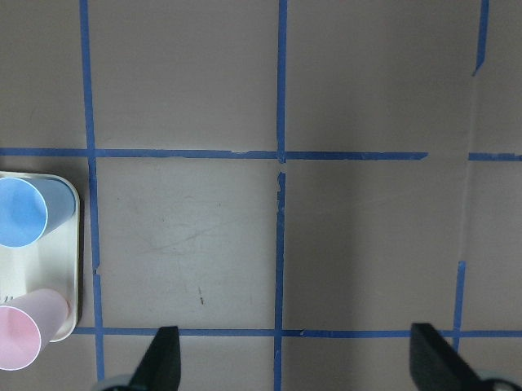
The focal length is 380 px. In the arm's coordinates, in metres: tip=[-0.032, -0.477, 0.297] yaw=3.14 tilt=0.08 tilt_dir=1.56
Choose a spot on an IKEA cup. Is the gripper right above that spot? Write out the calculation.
IKEA cup: at (22, 207)
Spot straight below the gripper: (273, 197)
Gap right in the picture ≈ -0.294 m
Gap up in the picture ≈ -0.003 m
Picture right, in the arm's axes = (cos(yaw), sin(yaw)) = (cos(3.14), sin(3.14)) = (-1.000, 0.002)
Picture up, in the arm's axes = (-sin(yaw), cos(yaw)) = (-0.002, -1.000)
Move = gap right × picture right + gap up × picture up = -0.294 × (-1.000, 0.002) + (-0.003) × (-0.002, -1.000) = (0.294, 0.002) m
Target = tip + move = (-0.032, -0.477) + (0.294, 0.002) = (0.262, -0.475) m
Distance to move = √(0.294² + 0.002²) = 0.294 m
Lined up (within 0.02 m)? 0.294 ≥ 0.02, so no
